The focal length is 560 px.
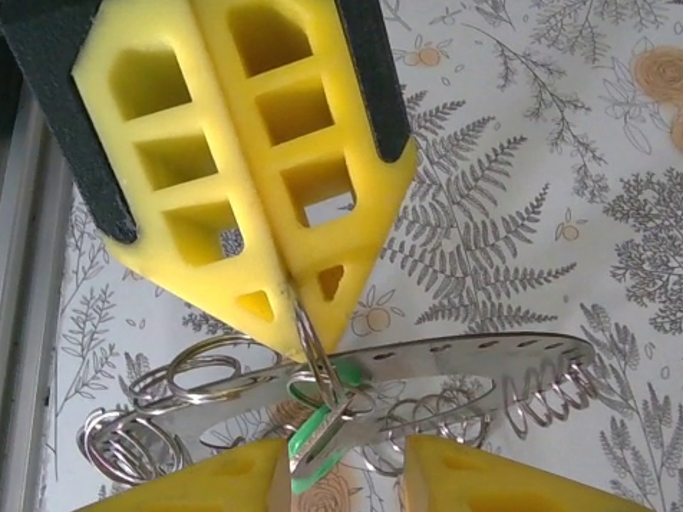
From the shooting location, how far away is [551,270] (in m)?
0.255

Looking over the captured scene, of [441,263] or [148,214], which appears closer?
[148,214]

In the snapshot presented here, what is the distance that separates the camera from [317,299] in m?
0.093

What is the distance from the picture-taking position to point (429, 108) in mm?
296

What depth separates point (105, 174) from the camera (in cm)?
8.4

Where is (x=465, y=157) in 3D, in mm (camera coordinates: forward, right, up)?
(282, 62, 50)

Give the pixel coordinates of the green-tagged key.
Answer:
(312, 442)

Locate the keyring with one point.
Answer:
(324,382)

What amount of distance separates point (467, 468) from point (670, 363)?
199 mm

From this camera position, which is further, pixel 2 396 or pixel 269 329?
pixel 2 396

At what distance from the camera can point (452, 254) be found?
260mm

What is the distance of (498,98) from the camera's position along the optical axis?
11.67 inches

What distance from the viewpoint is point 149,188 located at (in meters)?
0.085

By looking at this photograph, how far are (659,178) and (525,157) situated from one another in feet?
0.212

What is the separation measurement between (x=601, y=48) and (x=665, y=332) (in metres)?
0.163

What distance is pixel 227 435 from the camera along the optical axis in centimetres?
23.0

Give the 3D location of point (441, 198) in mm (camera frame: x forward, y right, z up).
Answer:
(272, 48, 28)

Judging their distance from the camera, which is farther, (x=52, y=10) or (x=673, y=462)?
(x=673, y=462)

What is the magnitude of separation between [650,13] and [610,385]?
0.725 feet
